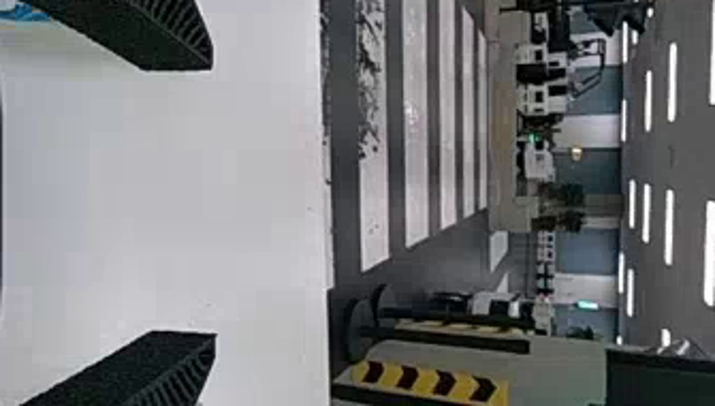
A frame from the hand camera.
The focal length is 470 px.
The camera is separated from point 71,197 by 1ft.
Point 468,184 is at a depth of 16ft.
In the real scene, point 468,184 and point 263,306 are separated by 15ft, point to point.
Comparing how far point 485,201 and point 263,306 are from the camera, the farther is point 485,201.
